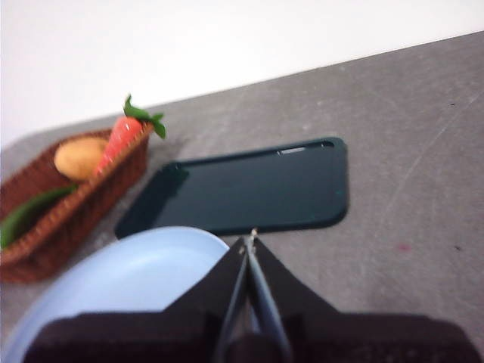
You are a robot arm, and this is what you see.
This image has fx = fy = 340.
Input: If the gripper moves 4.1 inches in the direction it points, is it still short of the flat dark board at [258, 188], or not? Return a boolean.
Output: true
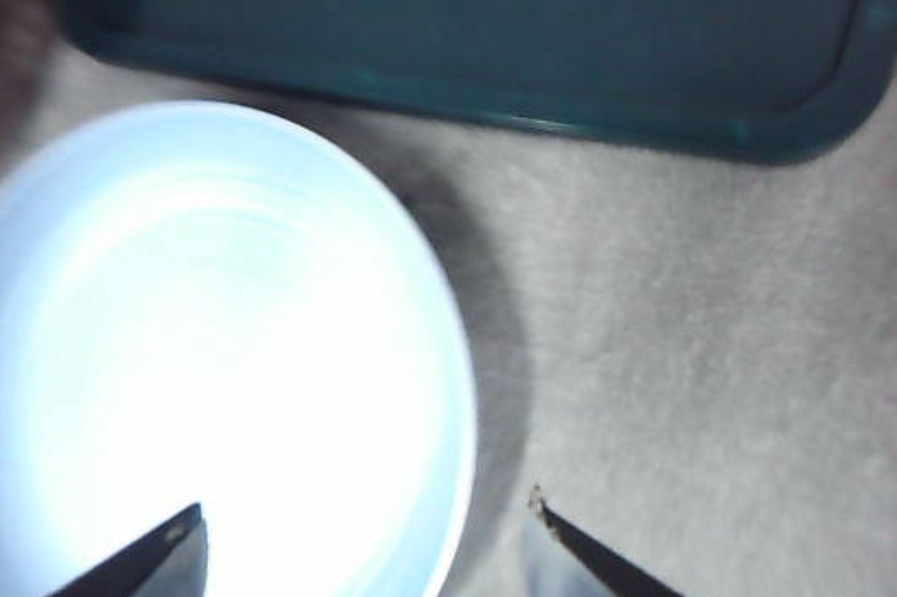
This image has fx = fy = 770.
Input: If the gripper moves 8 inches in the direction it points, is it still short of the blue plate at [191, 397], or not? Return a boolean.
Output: false
